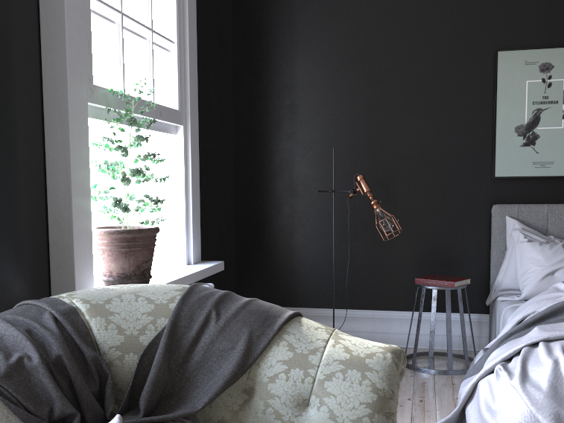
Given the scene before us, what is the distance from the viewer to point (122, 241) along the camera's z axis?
344 centimetres

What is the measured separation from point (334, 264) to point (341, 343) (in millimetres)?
3996

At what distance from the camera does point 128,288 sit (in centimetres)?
219

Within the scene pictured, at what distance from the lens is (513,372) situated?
3381 millimetres

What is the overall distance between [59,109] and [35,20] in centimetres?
42

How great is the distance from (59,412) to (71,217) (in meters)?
1.51

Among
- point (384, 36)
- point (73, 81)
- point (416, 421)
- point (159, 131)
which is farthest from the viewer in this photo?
point (384, 36)

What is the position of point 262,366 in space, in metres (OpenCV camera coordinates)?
(-0.06, 0.49, 2.08)

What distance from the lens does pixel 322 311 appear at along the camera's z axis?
615 cm

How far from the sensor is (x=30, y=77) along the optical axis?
3027 millimetres

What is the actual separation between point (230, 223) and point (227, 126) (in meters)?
0.89

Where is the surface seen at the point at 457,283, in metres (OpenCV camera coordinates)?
(1.37, 0.56, 5.19)

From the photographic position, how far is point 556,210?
5.56m

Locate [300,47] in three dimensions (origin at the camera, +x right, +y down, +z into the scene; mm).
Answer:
(166, -1489, 6112)

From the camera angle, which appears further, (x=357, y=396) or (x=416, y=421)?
(x=416, y=421)

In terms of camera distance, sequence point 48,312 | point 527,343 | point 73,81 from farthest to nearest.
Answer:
point 527,343
point 73,81
point 48,312

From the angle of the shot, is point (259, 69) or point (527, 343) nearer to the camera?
point (527, 343)

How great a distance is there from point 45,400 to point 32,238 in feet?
4.62

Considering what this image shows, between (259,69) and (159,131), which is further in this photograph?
(259,69)

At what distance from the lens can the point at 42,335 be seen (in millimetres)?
1877

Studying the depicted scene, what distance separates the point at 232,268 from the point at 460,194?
2178mm

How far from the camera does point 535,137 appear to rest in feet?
18.6

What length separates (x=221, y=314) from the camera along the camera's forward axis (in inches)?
84.6
